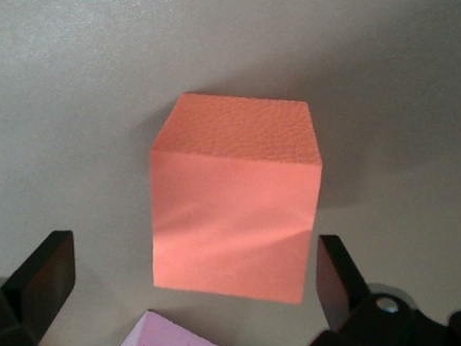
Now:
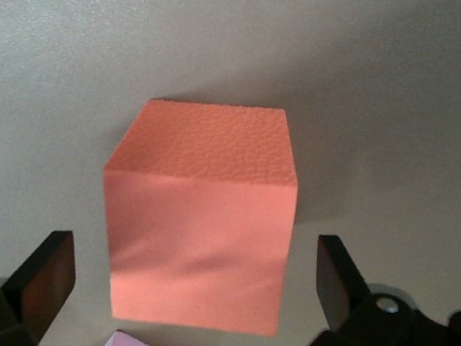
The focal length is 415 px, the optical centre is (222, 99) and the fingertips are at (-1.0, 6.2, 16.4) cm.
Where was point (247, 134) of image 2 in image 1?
[274, 122]
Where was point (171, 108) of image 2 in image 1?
[204, 100]
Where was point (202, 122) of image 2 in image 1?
[233, 112]
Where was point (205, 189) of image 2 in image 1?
[240, 168]
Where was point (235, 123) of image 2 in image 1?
[262, 113]
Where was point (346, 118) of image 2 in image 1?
[363, 109]
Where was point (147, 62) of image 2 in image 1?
[182, 59]
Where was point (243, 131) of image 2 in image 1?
[271, 120]
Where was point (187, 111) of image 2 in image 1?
[218, 103]
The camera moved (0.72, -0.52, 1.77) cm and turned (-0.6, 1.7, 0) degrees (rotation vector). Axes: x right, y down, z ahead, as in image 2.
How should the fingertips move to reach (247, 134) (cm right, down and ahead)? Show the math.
Match in image 1: (274, 122)
Lens distortion: small
Corrected for the turn = (274, 122) rotated by (0.6, -1.7, 0) degrees = (262, 118)
Disparity in y = 118 - 134 = -16 px
Pixels from centre = 118 - 99 = 19 px
Depth = (focal length · move down - pixels from centre · move ahead) / disparity = (415 · (-0.52) - 19 · 1.77) / (-16) = (-215.8 - 33.63) / (-16) = -249.43 / (-16) = 15.6 cm
Right of the camera = (x - centre x) · depth / focal length = (247 - 222) · 15.6 / 415 = 0.9 cm
Down from the camera = (y - centre y) · depth / focal length = (134 - 99) · 15.6 / 415 = 1.3 cm
Offset = (right, down, depth) - fingertips = (0.9, 1.3, 15.6) - (-1.0, 6.2, 16.4) = (1.9, -4.9, -0.8) cm
Between the fingers? no
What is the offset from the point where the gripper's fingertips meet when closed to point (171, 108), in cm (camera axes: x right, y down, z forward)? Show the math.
Match in image 1: (204, 100)
Lens distortion: small
Corrected for the turn = (204, 100) rotated by (0.6, -1.7, 0) degrees = (192, 96)
Disparity in x = 192 - 171 = 21 px
Pixels from centre = 192 - 222 = -30 px
Depth = (focal length · move right - pixels from centre · move ahead) / disparity = (415 · 0.72 - (-30) · 1.77) / 21 = (298.8 - (-53.1)) / 21 = 351.9 / 21 = 16.8 cm
Right of the camera = (x - centre x) · depth / focal length = (171 - 222) · 16.8 / 415 = -2.1 cm
Down from the camera = (y - centre y) · depth / focal length = (108 - 99) · 16.8 / 415 = 0.4 cm
Offset = (right, down, depth) - fingertips = (-2.1, 0.4, 16.8) - (-1.0, 6.2, 16.4) = (-1.1, -5.8, 0.4) cm
Between the fingers? no
